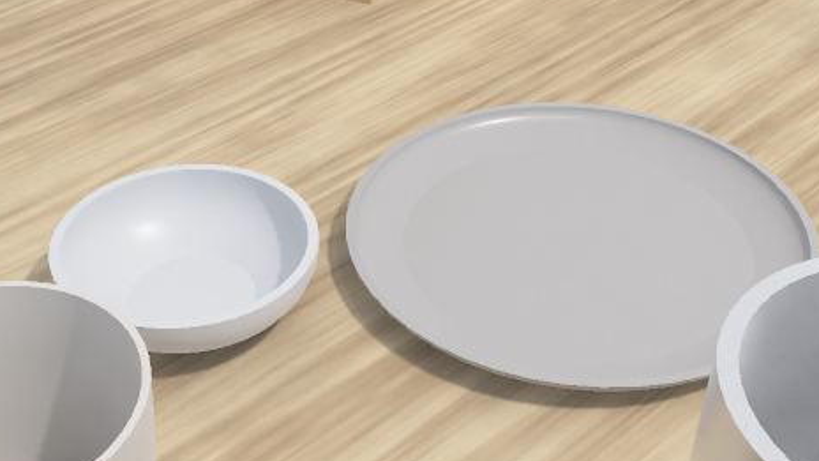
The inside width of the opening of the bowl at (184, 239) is 9.1 centimeters.
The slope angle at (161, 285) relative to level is 0°.
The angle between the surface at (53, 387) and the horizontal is 85°.
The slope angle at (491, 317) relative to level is 0°.
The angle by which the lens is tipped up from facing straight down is 53°.
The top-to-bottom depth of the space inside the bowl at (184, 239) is 2.7 centimeters.
